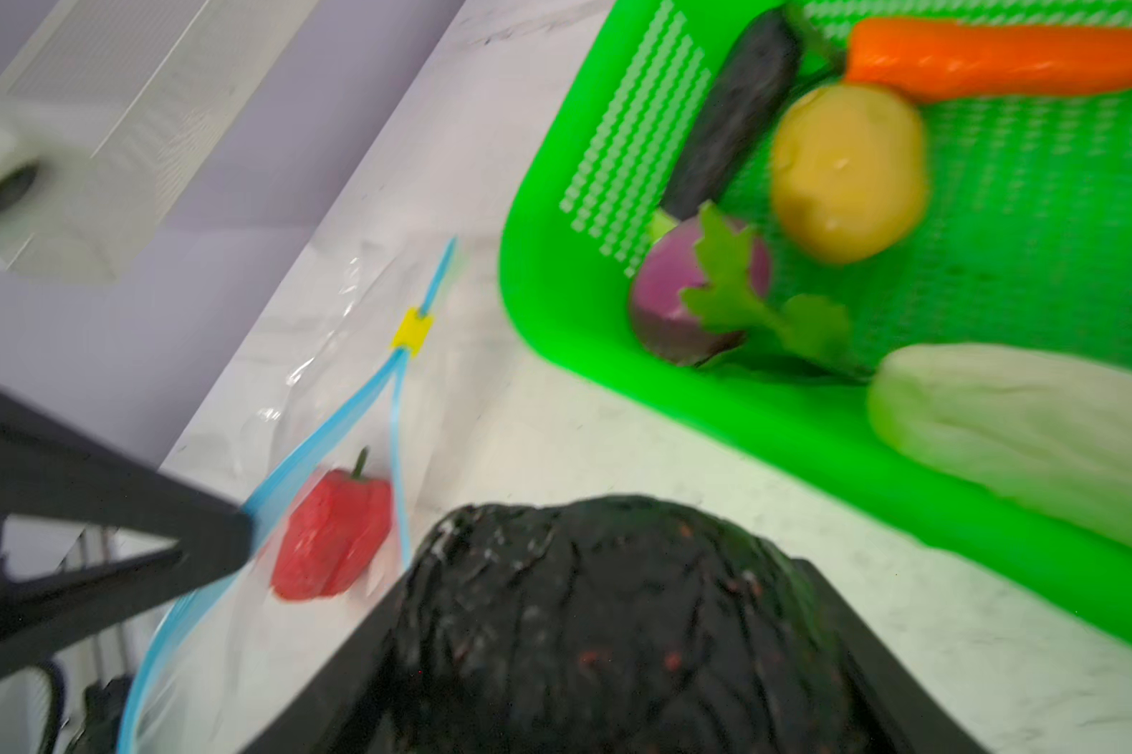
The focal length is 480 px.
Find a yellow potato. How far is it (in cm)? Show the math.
Pixel: (849, 173)
Edges: (847, 83), (851, 262)
Span in pixels = √((851 - 847)² + (262 - 83)²) = 179 px
Physical span ≈ 7.9 cm
Distance from the camera = focal length · physical span / span in pixels = 480 · 7.9 / 179 = 21.2 cm
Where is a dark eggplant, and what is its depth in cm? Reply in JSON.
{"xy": [738, 110], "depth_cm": 27.4}
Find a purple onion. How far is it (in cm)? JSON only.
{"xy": [670, 303], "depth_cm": 21.4}
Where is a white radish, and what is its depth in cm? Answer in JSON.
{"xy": [1087, 459], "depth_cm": 14.9}
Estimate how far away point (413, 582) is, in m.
0.068
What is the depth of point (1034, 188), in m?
0.221
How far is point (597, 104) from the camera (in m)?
0.247
